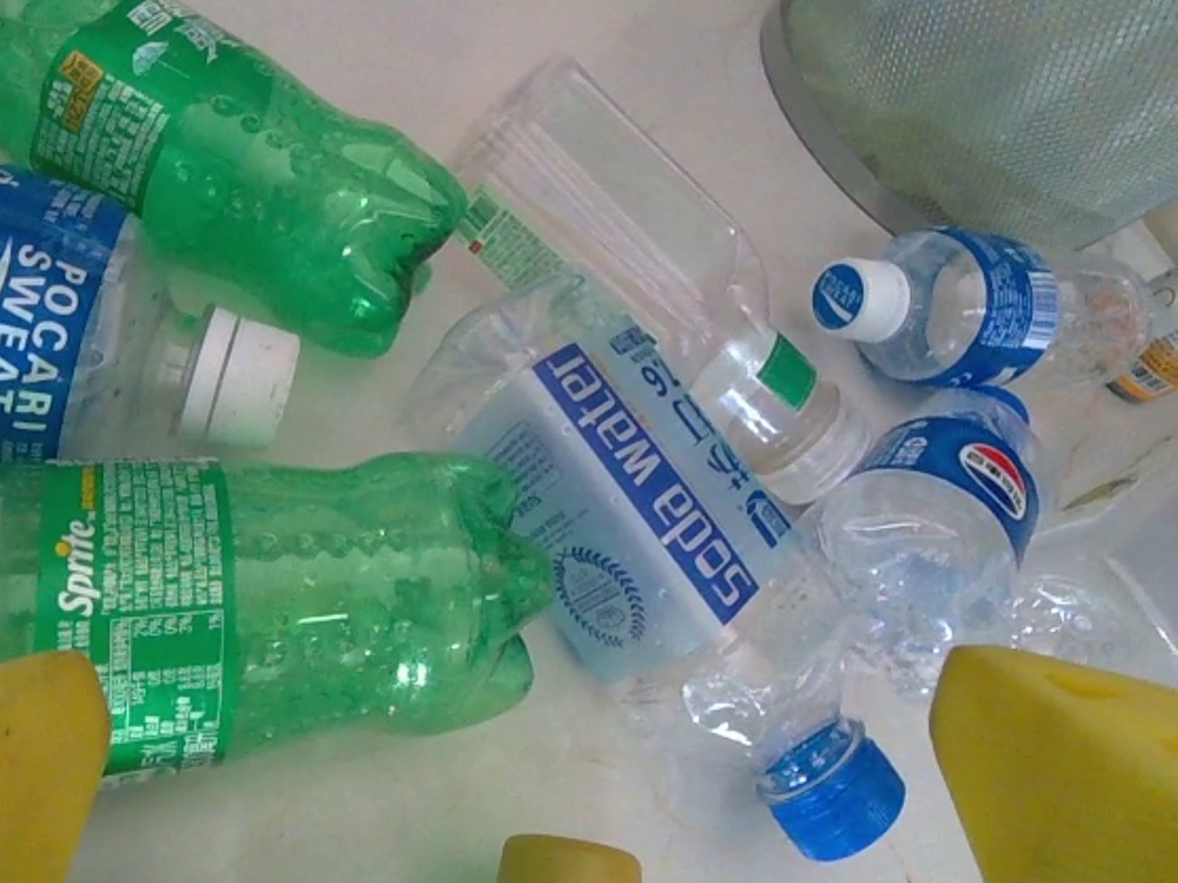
Question: If the image were flipped only top to bottom, which side of the yellow cap near [537, 860] would the Pocari bottle near [7, 326] be on, right or left?
Answer: left

Question: Coming at the Pocari bottle near [7, 326] from the side opposite the yellow cap near [537, 860]: is that the left or right in the camera image?
Answer: left

